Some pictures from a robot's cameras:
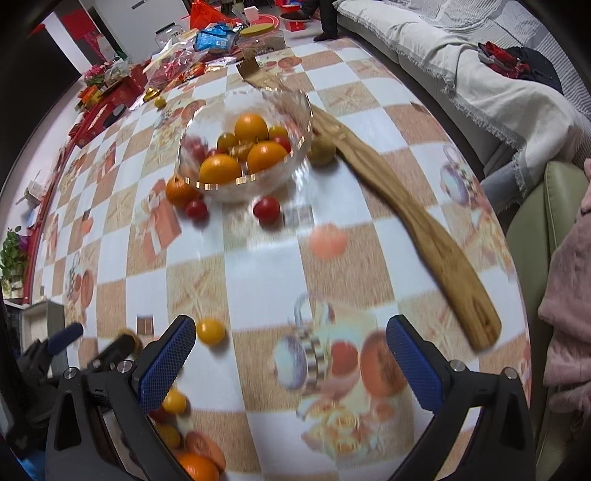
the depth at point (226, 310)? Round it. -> About 17 centimeters
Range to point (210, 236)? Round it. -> About 20 centimeters
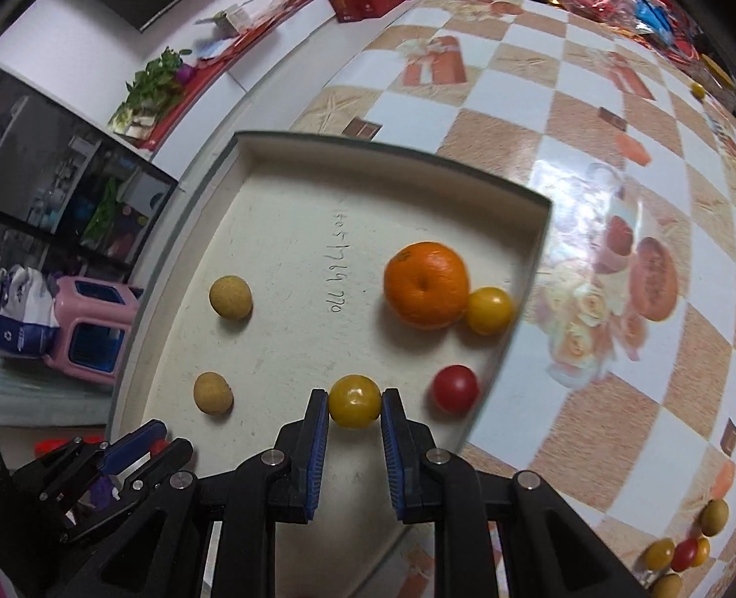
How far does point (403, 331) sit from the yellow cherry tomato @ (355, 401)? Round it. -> About 5 centimeters
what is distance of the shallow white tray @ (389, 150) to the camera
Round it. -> About 15 centimeters
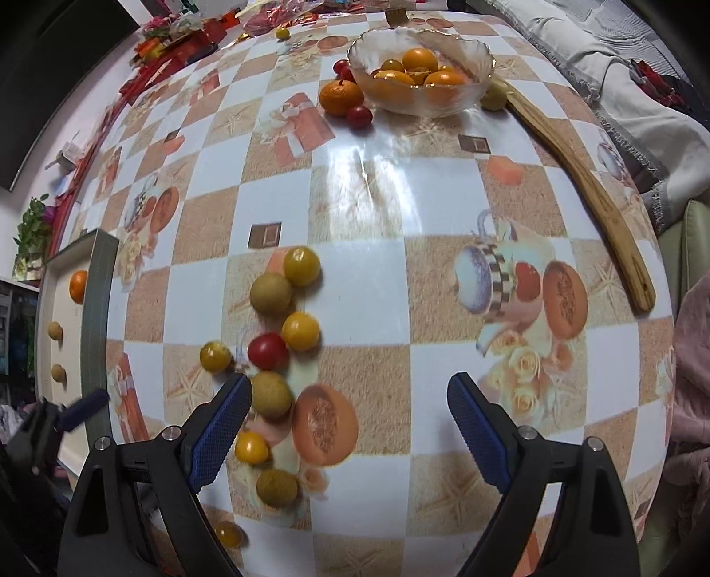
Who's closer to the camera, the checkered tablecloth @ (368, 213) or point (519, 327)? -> Point (519, 327)
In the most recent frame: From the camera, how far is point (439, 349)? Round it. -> About 15 centimeters
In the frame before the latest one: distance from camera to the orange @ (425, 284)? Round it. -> About 12 centimeters
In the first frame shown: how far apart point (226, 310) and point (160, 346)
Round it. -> About 9 centimeters
